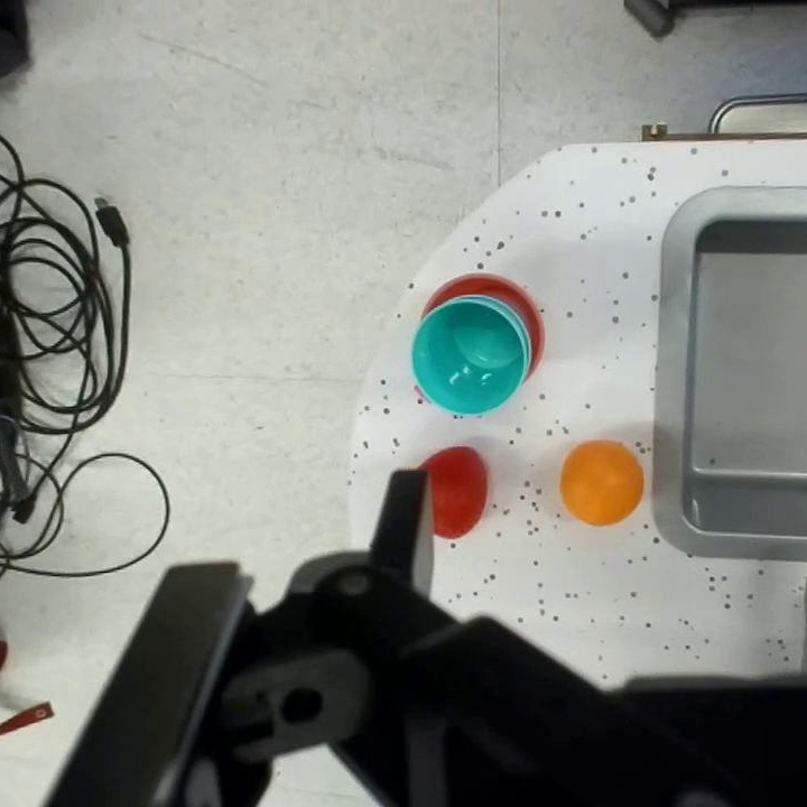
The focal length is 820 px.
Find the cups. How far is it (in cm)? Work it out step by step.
Position in the image: (469, 355)
Edges: (440, 305), (502, 403)
Span in pixels = √((502 − 440)² + (403 − 305)²) = 116 px
Real span ≈ 4.8 cm
Distance = focal length × real span ÷ span in pixels = 820 × 4.8 ÷ 116 = 33.9 cm
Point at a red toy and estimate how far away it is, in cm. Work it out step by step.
Position in the image: (461, 493)
Edges: (450, 447), (467, 533)
Span in pixels = √((467 − 450)² + (533 − 447)²) = 88 px
Real span ≈ 4.5 cm
Distance = focal length × real span ÷ span in pixels = 820 × 4.5 ÷ 88 = 41.9 cm
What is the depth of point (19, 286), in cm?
106.7
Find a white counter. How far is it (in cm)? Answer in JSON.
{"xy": [585, 231], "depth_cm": 40.5}
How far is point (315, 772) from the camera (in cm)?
116.1
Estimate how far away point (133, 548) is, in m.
1.136
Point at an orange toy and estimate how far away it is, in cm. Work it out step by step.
Position in the image: (602, 483)
Edges: (601, 439), (601, 526)
Span in pixels = 526 − 439 = 87 px
Real span ≈ 4.2 cm
Distance = focal length × real span ÷ span in pixels = 820 × 4.2 ÷ 87 = 39.6 cm
